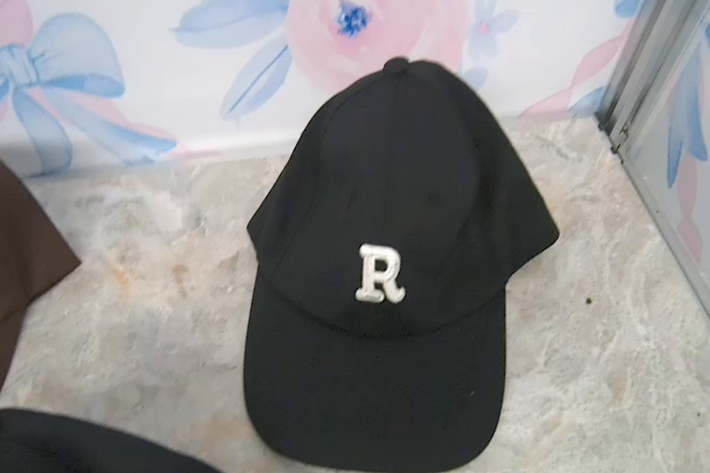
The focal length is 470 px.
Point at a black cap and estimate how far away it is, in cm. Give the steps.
Pixel: (403, 216)
Edge pixels: (327, 466), (453, 75)
Size in the image = √((453 - 327)² + (466 - 75)²) = 411 px
True size ≈ 23.3 cm
Distance from the camera = focal length × true size / size in the image = 470 × 23.3 / 411 = 26.6 cm
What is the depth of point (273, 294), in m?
0.326
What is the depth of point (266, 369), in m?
0.297
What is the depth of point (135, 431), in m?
0.294
